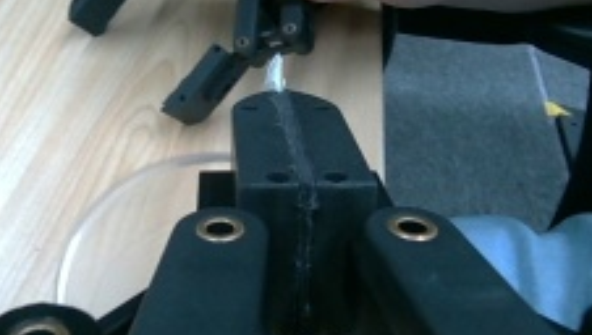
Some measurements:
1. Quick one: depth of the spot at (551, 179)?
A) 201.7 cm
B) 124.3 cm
B
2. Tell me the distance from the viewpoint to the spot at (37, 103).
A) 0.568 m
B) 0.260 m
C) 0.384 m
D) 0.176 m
B
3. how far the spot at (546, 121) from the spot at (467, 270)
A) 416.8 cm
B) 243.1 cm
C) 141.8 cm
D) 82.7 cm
C
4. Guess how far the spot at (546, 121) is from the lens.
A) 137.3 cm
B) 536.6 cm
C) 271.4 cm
A
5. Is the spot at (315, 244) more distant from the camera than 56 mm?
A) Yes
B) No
A
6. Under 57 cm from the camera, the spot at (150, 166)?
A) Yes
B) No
A
